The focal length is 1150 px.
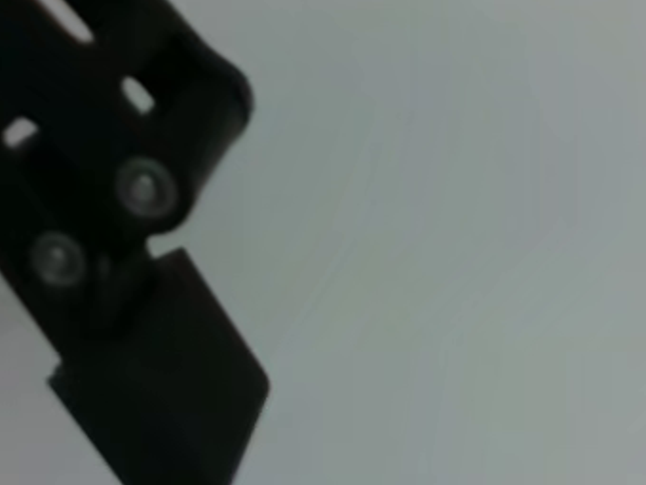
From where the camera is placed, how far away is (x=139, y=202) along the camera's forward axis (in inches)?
3.87

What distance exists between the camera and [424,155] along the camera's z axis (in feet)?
0.73

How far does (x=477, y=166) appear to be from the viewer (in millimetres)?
220

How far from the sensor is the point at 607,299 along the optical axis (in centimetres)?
21.3

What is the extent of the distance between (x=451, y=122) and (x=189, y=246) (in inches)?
2.15

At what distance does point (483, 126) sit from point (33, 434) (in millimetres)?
102

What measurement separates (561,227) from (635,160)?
0.060ft

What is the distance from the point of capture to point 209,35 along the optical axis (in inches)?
9.06

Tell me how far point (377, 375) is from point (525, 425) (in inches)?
1.09

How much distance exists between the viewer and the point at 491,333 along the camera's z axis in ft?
0.69

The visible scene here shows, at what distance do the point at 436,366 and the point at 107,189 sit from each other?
0.12m

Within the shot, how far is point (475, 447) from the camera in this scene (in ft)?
0.68

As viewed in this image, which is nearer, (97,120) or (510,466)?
(97,120)

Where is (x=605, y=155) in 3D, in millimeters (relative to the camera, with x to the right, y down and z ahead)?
(52, -16, 219)

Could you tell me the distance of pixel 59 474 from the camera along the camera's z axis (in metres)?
0.21

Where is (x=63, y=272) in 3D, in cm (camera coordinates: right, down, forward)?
(-2.2, 0.3, 9.9)

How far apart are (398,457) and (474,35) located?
8.2cm

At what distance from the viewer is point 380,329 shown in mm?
213

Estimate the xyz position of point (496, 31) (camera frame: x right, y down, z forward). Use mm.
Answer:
(33, -40, 227)

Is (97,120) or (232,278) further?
(232,278)
